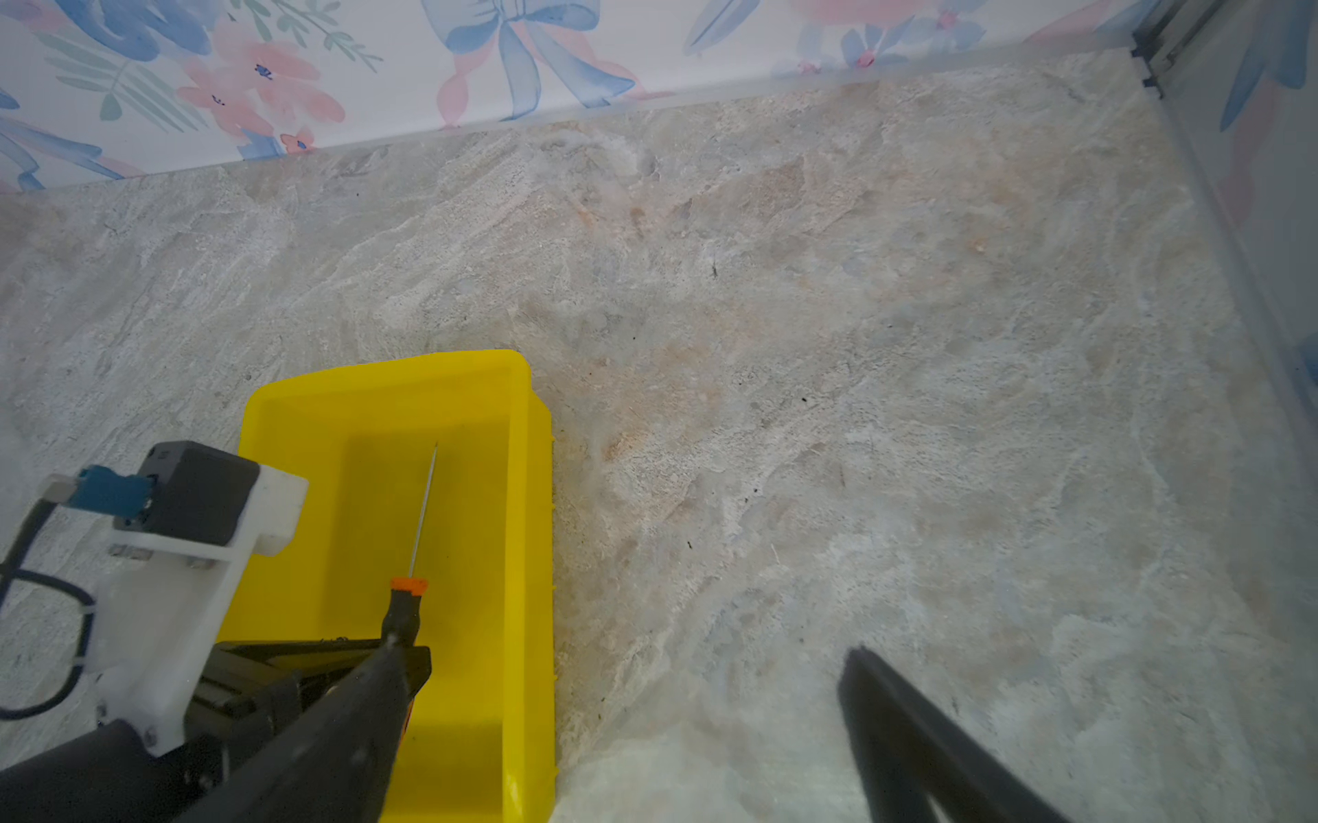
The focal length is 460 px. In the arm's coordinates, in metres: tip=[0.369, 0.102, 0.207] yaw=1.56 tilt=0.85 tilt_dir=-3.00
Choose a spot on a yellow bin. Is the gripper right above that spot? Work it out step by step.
Yellow bin: pixel (350, 426)
Going straight down, the gripper lands at: (678, 625)
Error right in the picture ~ -0.220 m
Error up in the picture ~ 0.121 m
Picture right, in the arm's axes = (cos(yaw), sin(yaw)) = (cos(1.56), sin(1.56)) = (0.011, 1.000)
Picture up, in the arm's axes = (-sin(yaw), cos(yaw)) = (-1.000, 0.011)
Move = error right * picture right + error up * picture up = -0.220 * (0.011, 1.000) + 0.121 * (-1.000, 0.011) = (-0.123, -0.219) m
Target = tip + move = (0.369, 0.102) + (-0.123, -0.219) = (0.246, -0.117) m
Length of the move = sqrt((-0.123)**2 + (-0.219)**2) = 0.251 m
Lined up (within 0.02 m)? 0.251 >= 0.02, so no
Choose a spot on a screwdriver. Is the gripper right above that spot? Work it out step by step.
Screwdriver: pixel (400, 627)
Going straight down, the gripper lands at: (678, 625)
Error right in the picture ~ -0.142 m
Error up in the picture ~ 0.001 m
Picture right, in the arm's axes = (cos(yaw), sin(yaw)) = (cos(1.56), sin(1.56)) = (0.011, 1.000)
Picture up, in the arm's axes = (-sin(yaw), cos(yaw)) = (-1.000, 0.011)
Move = error right * picture right + error up * picture up = -0.142 * (0.011, 1.000) + 0.001 * (-1.000, 0.011) = (-0.003, -0.142) m
Target = tip + move = (0.369, 0.102) + (-0.003, -0.142) = (0.366, -0.040) m
Length of the move = sqrt((-0.003)**2 + (-0.142)**2) = 0.142 m
Lined up (within 0.02 m)? 0.142 >= 0.02, so no
